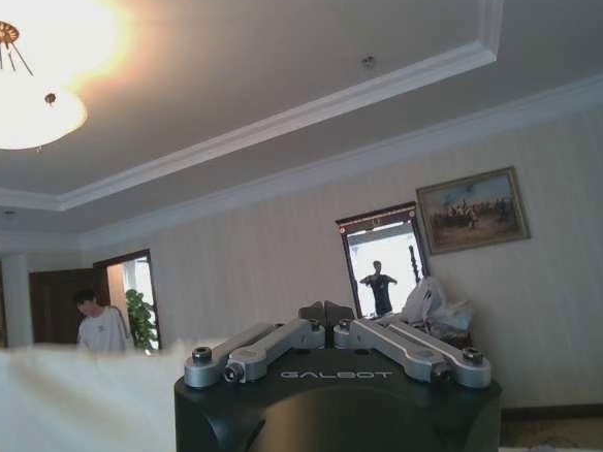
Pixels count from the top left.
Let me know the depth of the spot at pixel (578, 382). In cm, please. 300.2 cm
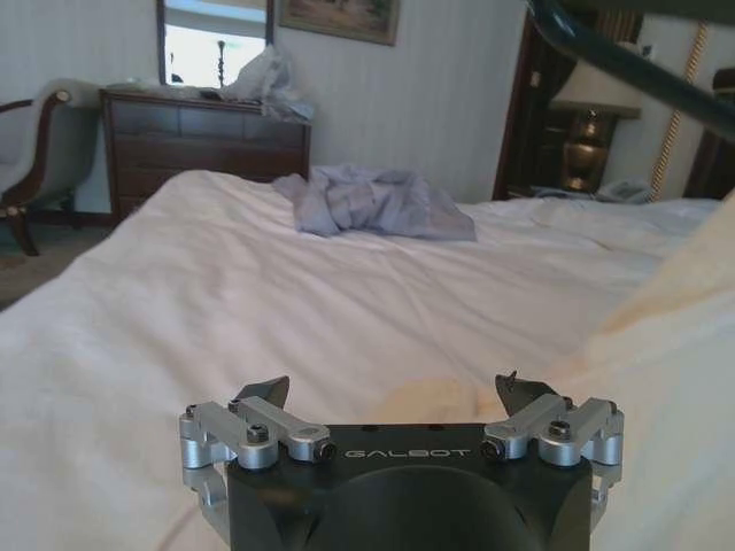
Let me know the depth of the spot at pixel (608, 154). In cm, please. 245.3 cm
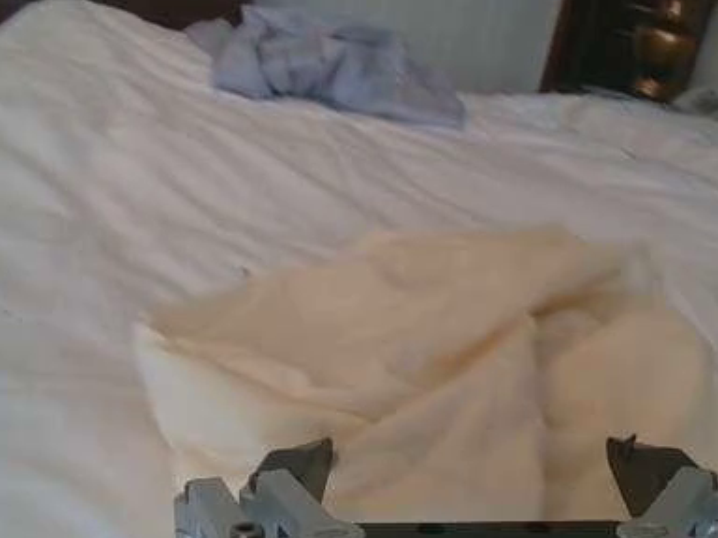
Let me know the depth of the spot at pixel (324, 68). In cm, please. 108.9 cm
